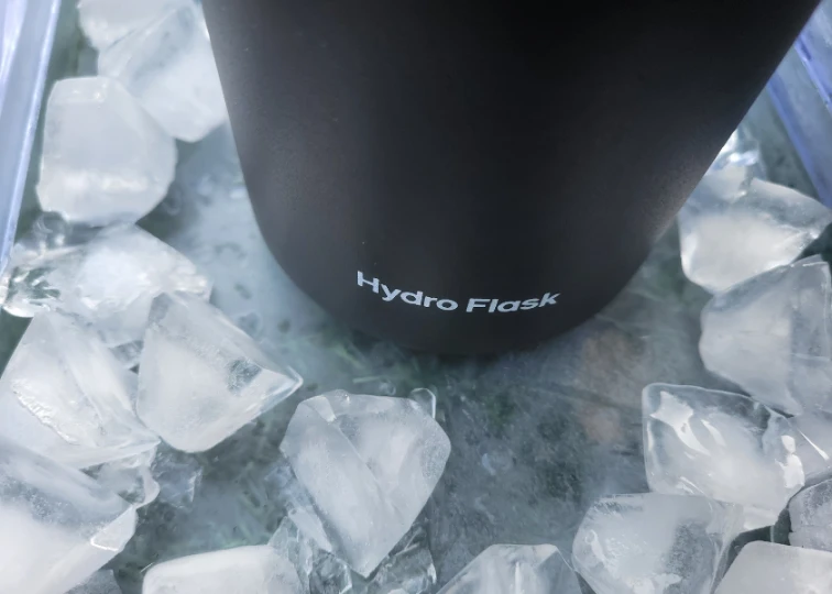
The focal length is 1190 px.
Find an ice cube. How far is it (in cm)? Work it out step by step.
Location: (362, 471)
Opposite edges: (351, 565), (373, 396)
Span in pixels = √((373 − 351)² + (565 − 396)²) = 170 px
Real span ≈ 3.1 cm
Depth = focal length × real span / span in pixels = 1190 × 3.1 / 170 = 21.7 cm
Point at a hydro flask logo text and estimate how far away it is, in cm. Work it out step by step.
Location: (452, 304)
Opposite edges: (358, 284), (556, 304)
Span in pixels = √((556 − 358)² + (304 − 284)²) = 199 px
Real span ≈ 3.5 cm
Depth = focal length × real span / span in pixels = 1190 × 3.5 / 199 = 20.9 cm
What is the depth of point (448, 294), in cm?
20.5
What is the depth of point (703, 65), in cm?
16.5
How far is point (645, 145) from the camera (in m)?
0.176
